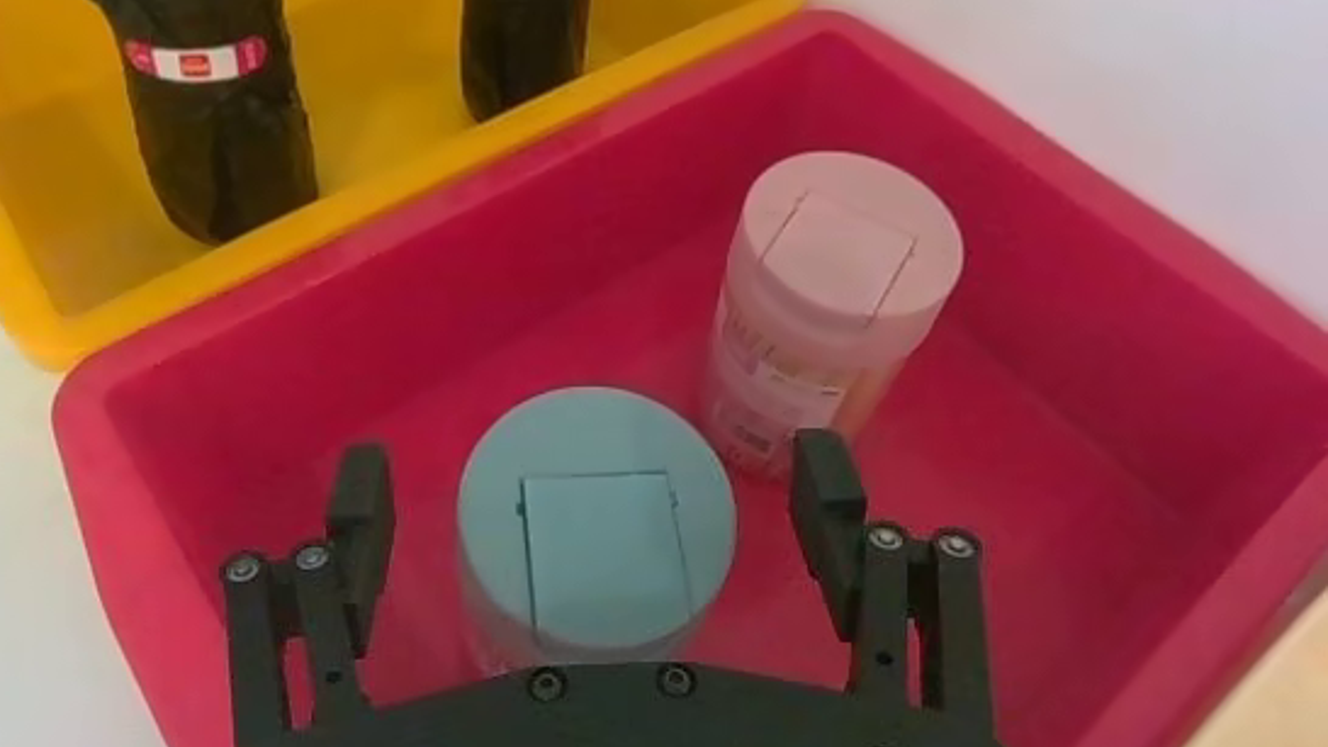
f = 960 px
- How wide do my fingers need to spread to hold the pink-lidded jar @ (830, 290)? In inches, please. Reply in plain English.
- That'd be about 1.7 in.
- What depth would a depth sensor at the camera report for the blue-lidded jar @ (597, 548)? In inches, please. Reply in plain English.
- It's about 6.3 in away.
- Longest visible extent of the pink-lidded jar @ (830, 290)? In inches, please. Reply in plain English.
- close to 3.4 in
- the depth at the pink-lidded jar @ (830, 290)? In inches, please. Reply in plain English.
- Close to 7.9 in.
